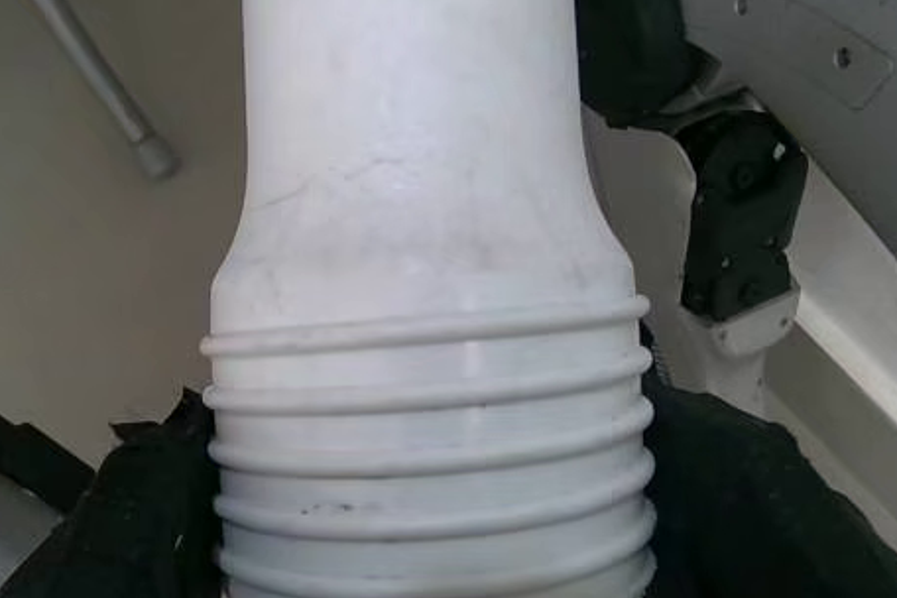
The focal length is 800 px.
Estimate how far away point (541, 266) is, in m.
0.079
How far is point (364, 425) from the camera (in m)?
0.076
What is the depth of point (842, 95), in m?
0.217
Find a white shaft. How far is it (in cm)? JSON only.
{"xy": [427, 357], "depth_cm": 7.5}
